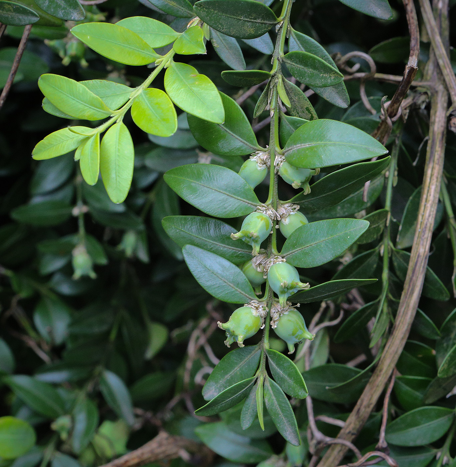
1. Longest side of the light green young leaf at (116,43) — how long?
20 mm
2. How long is it, the lance-shaped leaf at (329,144)?
20 mm
3. Does the lance-shaped leaf at (329,144) fit in 20 mm of space side to side? (yes/no)
yes
